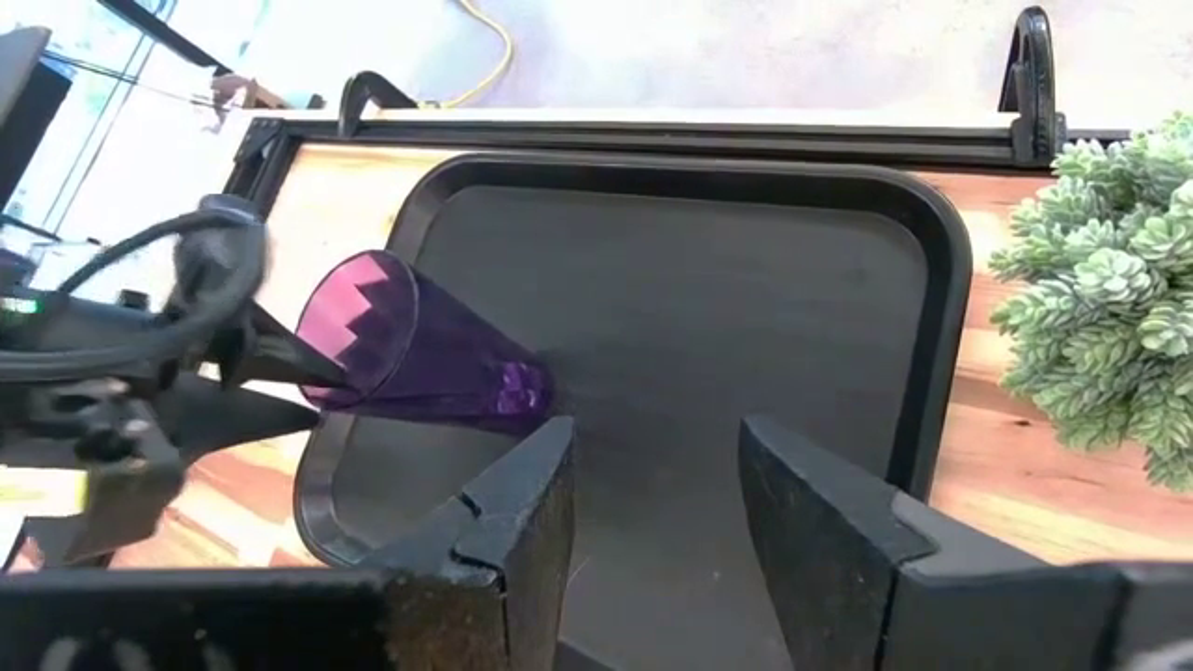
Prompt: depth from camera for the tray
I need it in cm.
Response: about 41.4 centimeters

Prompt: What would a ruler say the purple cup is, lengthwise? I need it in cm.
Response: about 15.0 centimeters

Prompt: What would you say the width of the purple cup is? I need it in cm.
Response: about 7.8 centimeters

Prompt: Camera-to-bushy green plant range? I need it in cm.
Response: about 22.5 centimeters

